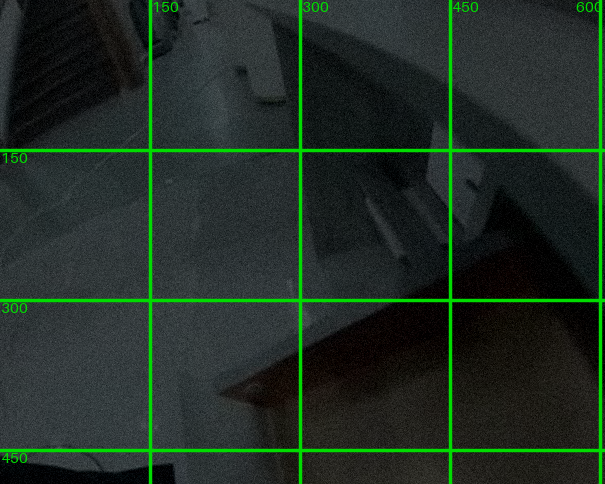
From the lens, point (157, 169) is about 112.1 cm away.
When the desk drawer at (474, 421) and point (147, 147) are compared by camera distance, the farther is point (147, 147).
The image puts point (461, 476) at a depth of 12.3 cm.
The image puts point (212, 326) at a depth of 95.1 cm.
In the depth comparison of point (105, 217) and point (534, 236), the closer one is point (534, 236).
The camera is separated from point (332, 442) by 17.6 cm.
